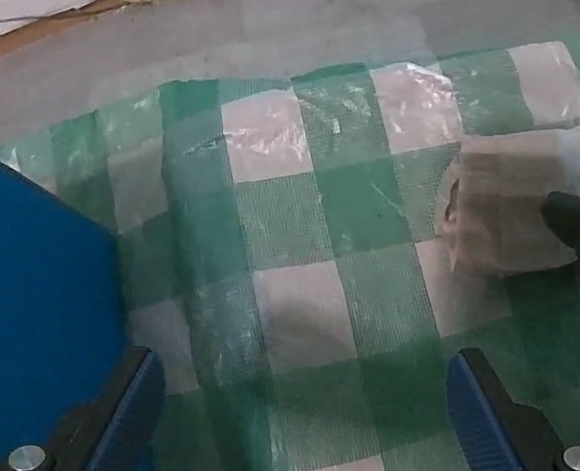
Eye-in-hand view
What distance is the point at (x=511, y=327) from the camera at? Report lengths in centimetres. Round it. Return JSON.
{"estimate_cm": 18}
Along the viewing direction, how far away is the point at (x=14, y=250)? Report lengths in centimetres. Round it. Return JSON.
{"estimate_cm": 14}
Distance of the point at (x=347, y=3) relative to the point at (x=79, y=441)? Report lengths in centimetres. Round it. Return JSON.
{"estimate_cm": 71}
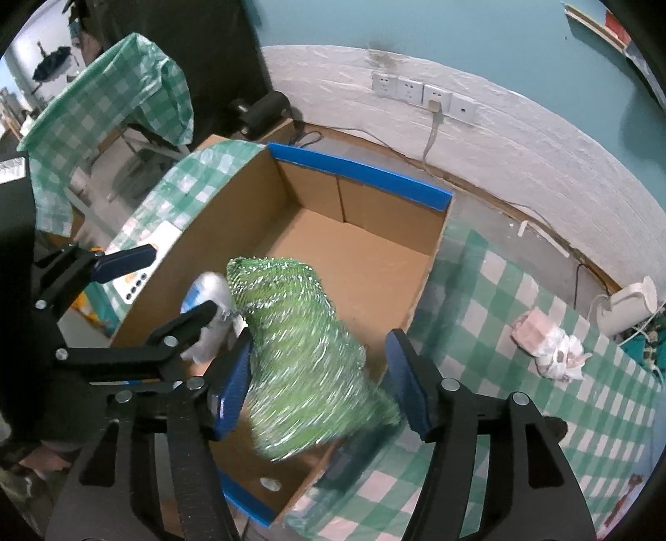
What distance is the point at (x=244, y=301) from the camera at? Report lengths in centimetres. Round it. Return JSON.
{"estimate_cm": 12}
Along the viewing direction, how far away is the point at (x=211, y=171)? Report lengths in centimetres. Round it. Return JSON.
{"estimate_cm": 45}
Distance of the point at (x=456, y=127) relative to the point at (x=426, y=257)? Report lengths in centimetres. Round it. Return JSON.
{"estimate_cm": 59}
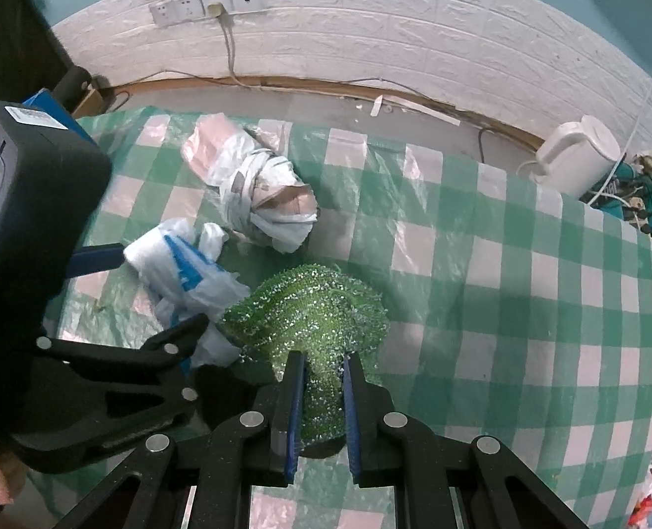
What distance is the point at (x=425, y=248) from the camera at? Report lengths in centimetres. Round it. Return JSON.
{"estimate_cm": 21}
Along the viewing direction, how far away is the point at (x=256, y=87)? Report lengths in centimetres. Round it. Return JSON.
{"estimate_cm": 77}
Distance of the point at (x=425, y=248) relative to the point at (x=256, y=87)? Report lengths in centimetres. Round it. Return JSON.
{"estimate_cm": 81}
